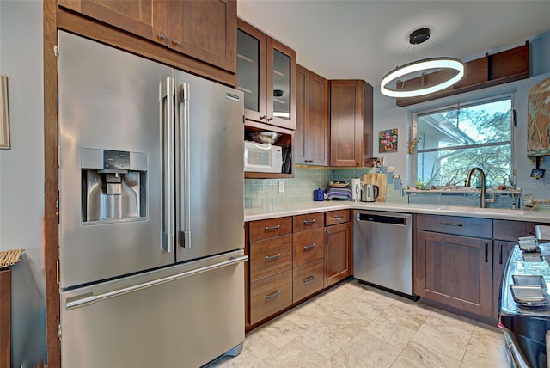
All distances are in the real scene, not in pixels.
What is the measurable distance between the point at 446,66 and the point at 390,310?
2.01 metres

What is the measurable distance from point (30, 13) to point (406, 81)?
130 inches

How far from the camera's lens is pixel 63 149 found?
0.97m

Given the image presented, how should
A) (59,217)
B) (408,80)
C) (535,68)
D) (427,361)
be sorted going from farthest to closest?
(408,80) > (535,68) > (427,361) > (59,217)

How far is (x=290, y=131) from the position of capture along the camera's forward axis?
2.38 m

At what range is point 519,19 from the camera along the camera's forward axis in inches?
74.3

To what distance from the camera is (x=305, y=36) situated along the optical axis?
7.10 feet

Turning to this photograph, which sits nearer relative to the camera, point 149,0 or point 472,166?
point 149,0

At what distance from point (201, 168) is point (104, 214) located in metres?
0.50

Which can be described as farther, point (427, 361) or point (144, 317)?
point (427, 361)

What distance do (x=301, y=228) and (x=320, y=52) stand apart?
5.63 ft

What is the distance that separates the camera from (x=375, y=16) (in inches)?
73.8

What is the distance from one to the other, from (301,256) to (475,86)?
2.36 meters

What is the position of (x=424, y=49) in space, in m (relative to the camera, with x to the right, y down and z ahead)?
(1.42, -1.27, 2.30)

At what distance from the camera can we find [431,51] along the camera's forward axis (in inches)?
91.9

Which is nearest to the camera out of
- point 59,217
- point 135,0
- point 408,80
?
point 59,217

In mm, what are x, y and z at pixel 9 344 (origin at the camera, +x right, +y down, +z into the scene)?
(-1368, 824, 1252)

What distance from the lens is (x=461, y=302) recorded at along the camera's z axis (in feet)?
6.61

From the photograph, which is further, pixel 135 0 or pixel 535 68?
pixel 535 68

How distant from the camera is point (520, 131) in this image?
2.23 meters

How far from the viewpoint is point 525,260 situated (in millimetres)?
888

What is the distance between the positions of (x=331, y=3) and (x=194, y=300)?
7.09 feet

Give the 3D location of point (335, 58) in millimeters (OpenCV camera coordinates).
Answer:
(624, -1288, 2508)
